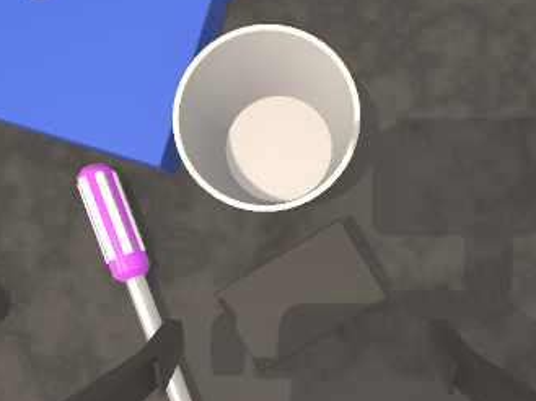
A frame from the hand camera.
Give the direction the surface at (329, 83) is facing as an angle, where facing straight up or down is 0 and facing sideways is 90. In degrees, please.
82°.
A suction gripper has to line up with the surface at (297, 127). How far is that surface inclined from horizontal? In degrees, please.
0°.
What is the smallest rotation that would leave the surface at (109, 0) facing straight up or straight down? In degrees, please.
0°.
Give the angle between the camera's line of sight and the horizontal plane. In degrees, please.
80°.
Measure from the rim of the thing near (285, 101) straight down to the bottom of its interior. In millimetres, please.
43 millimeters.
